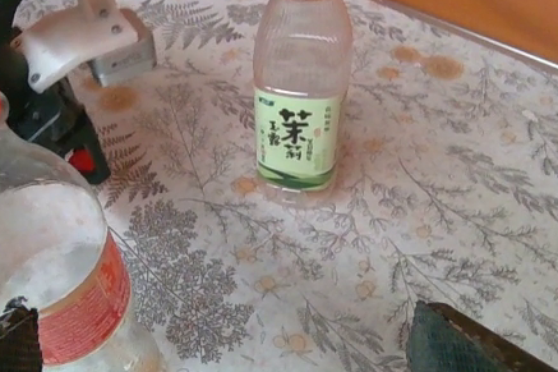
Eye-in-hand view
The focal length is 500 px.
3 inches: is the green-yellow label wider than that?
Options: No | Yes
No
i need the depth for the green-yellow label
Options: 12.9 inches | 6.4 inches
12.9 inches
At what distance from the camera does the tall bottle @ column 303, row 67 appear?
Options: 11.7 inches | 5.4 inches
11.7 inches
